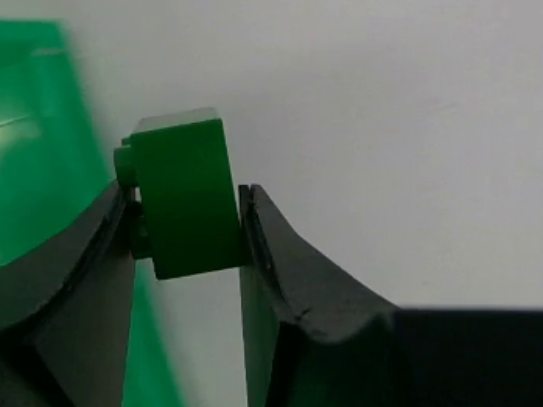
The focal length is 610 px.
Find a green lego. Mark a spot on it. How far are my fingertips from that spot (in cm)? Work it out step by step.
Where the fingertips would meet: pixel (189, 192), depth ≈ 14.9 cm
Green lego: pixel (173, 156), depth ≈ 12.9 cm
Forward = object depth − fingertip depth = 12.9 − 14.9 = -2.0 cm
Right of the fingertips ≈ -0.3 cm
Down from the fingertips ≈ -1.0 cm
Distance = √(forward² + right² + down²) = √((-2.0)² + (-0.3)² + (-1.0)²) = 2.3 cm
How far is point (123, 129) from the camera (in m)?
0.337
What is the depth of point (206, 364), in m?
0.346
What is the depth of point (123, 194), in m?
0.131
